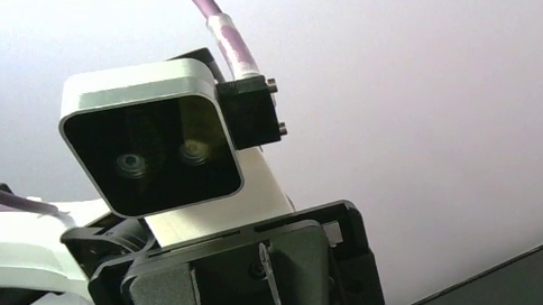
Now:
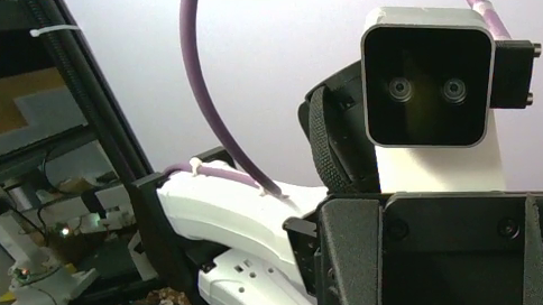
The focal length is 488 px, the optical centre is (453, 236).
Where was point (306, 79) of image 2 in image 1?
hidden
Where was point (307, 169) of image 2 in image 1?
hidden
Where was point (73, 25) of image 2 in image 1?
out of view
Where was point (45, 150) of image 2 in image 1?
out of view
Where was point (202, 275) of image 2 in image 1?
out of view
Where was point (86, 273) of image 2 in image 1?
out of view
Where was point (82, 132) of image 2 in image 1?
out of view
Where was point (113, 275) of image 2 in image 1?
out of view
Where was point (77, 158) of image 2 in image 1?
out of view
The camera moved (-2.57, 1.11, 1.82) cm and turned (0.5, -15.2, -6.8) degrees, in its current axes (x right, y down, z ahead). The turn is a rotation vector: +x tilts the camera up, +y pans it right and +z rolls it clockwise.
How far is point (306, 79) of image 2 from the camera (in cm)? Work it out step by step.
Same point in image 1: hidden, so can't triangulate
Depth by eye ≈ 61.5 cm
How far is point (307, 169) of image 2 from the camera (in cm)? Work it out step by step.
Same point in image 1: hidden, so can't triangulate
Depth by eye ≈ 66.4 cm
